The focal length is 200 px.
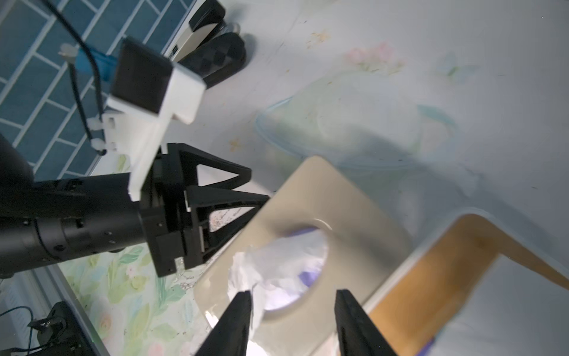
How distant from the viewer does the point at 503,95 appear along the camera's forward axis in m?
0.237

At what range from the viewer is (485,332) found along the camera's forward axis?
122 mm

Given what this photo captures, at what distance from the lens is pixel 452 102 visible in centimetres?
25.2

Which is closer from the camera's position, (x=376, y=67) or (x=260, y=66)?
(x=376, y=67)

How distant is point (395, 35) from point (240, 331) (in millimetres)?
383

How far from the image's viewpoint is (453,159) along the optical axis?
0.237 metres

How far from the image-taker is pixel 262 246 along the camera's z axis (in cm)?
17.1

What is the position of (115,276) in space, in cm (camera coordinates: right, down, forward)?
(-30.0, 15.1, 34.9)

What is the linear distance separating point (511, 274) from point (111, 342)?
0.506m

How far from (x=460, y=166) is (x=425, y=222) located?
0.074 metres

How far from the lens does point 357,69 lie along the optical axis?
0.987 ft

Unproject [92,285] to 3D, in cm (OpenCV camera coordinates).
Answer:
(-35.2, 17.1, 36.1)

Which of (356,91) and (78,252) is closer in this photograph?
(78,252)

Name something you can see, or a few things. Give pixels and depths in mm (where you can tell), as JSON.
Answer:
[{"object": "box", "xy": [323, 200], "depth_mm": 169}, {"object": "tissue", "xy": [277, 261]}]

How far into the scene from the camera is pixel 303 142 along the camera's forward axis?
300 millimetres

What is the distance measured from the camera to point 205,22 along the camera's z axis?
13.81 inches

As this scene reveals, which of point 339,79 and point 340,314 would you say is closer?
point 340,314

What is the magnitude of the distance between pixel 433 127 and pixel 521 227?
0.131 m
